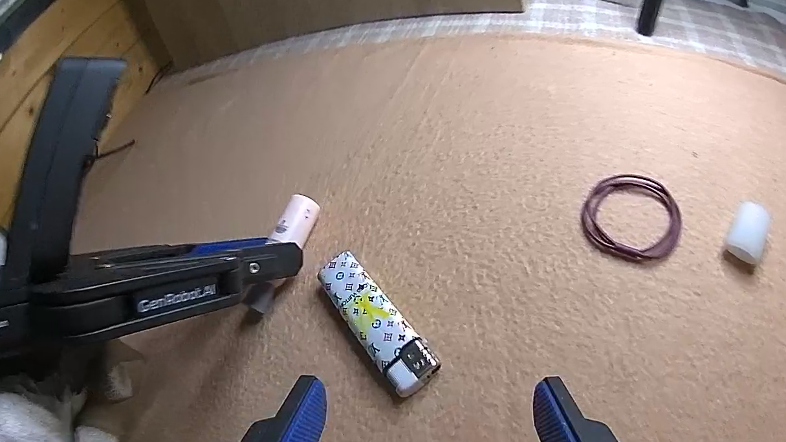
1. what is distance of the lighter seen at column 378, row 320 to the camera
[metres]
0.181 m
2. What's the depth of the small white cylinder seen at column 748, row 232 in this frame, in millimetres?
147 mm
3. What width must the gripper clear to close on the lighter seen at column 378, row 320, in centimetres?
2.4 cm
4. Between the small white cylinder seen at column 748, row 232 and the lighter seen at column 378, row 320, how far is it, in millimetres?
186 mm
